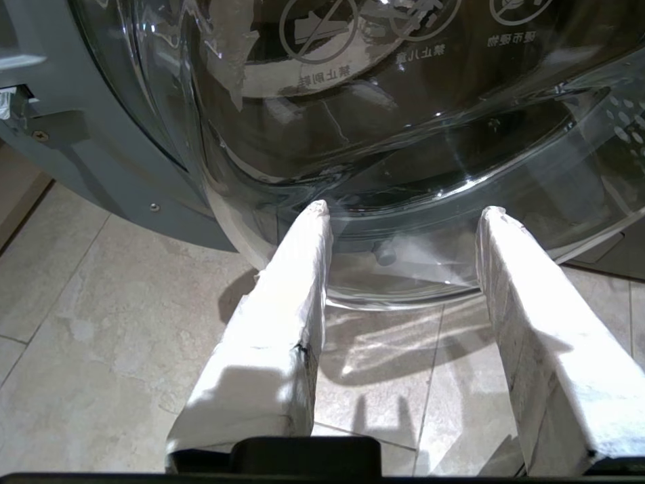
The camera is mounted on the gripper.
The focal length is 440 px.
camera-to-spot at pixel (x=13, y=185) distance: 94.5 cm
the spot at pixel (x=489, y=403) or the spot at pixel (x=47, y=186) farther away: the spot at pixel (x=47, y=186)
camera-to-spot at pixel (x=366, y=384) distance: 73.3 cm
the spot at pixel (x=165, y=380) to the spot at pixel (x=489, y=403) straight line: 54.4 cm
